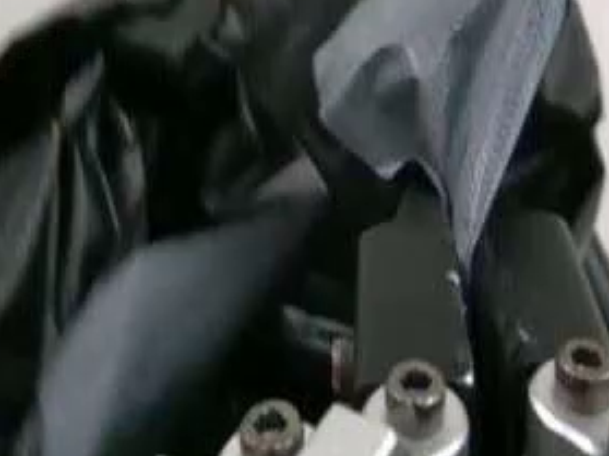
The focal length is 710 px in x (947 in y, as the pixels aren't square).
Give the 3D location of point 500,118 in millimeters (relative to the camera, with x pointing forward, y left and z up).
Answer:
(118, -34, 14)

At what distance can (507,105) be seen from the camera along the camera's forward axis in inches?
4.68

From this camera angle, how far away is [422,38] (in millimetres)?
125

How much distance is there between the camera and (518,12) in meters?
0.123

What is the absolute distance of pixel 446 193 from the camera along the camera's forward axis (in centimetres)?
12.1

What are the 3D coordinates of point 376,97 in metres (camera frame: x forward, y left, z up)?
(0.130, -0.014, 0.018)

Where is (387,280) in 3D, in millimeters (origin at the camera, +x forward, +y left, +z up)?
(110, -13, -6)

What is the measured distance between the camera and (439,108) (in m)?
0.123

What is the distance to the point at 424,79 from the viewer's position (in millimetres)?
123

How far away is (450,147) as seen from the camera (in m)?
0.122

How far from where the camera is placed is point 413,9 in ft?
0.422

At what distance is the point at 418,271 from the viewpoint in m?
0.110
